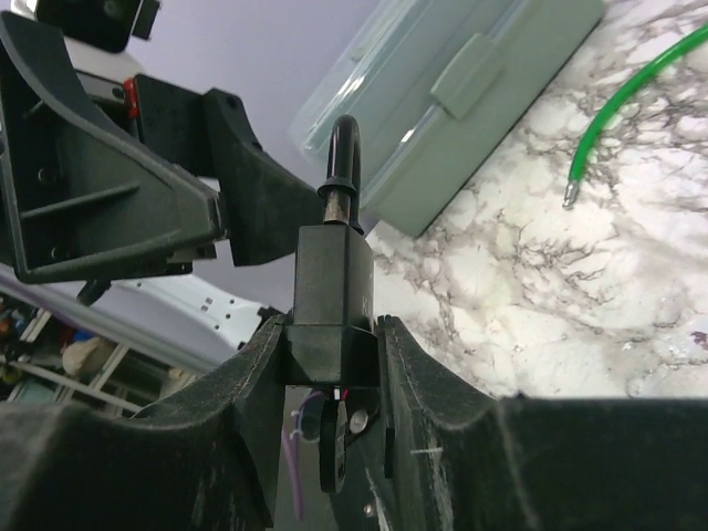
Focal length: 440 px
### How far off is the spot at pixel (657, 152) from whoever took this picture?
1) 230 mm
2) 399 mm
2

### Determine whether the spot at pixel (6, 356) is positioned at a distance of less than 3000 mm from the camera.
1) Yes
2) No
1

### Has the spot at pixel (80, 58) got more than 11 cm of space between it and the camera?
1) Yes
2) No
1

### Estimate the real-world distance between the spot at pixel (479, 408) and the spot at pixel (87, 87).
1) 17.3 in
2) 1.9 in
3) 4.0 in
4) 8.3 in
4

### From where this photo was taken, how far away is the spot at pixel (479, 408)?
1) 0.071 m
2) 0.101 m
1

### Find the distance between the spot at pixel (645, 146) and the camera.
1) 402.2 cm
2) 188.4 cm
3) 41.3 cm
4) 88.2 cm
3

